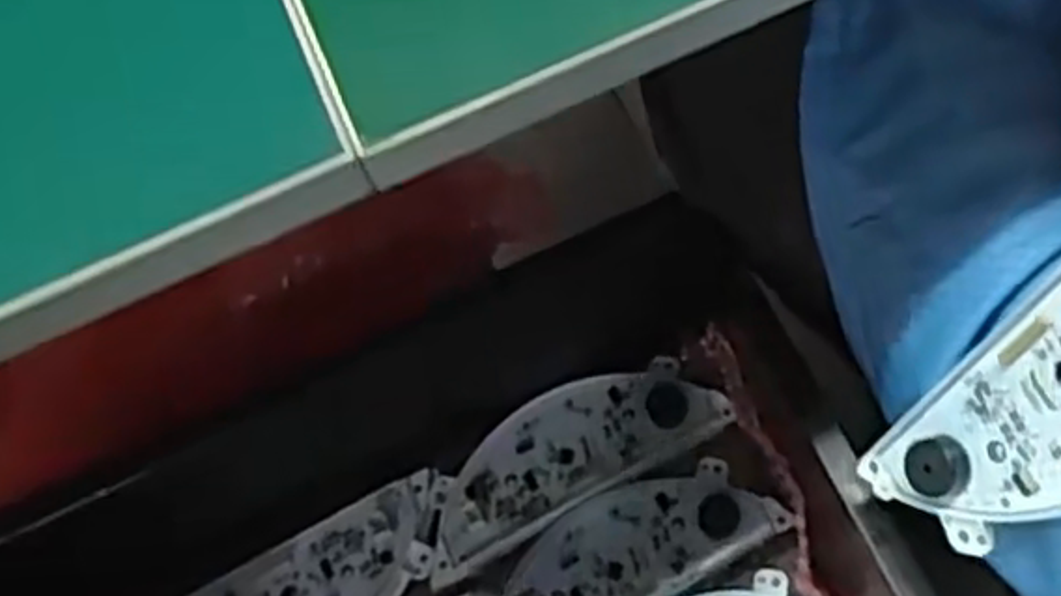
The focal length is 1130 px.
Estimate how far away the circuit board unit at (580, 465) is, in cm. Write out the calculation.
Edge pixels: (429, 578), (732, 405)
True size ≈ 19.0 cm
Apparent size = √((732 − 429)² + (578 − 405)²) = 349 px
Distance = focal length × true size ÷ apparent size = 1130 × 19.0 ÷ 349 = 61.5 cm
